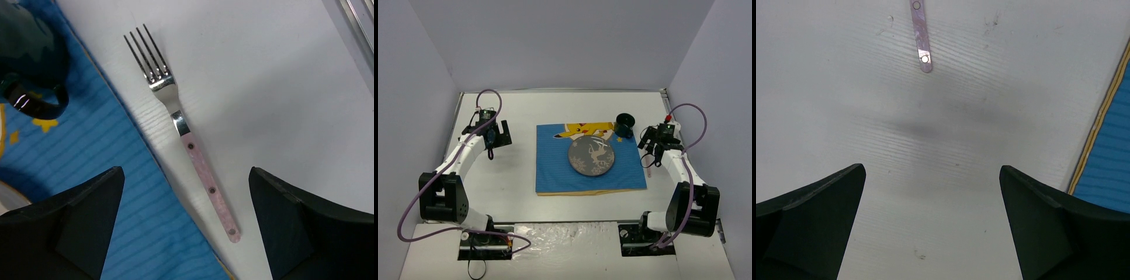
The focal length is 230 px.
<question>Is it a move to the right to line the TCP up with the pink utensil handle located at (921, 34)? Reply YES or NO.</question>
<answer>NO</answer>
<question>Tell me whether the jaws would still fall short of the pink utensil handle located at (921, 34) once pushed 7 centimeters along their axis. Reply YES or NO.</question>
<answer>YES</answer>
